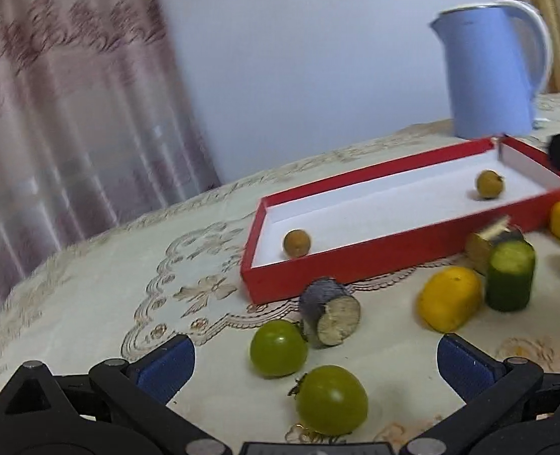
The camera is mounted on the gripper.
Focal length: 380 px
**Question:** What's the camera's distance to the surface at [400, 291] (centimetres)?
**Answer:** 26 cm.

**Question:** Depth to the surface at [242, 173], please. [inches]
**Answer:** 57 in.

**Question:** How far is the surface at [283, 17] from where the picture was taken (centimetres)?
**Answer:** 116 cm.

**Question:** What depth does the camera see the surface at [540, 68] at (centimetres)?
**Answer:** 46 cm.

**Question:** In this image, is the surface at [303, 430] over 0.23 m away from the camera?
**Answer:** No.

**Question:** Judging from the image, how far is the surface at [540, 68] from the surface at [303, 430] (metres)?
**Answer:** 0.61 m.

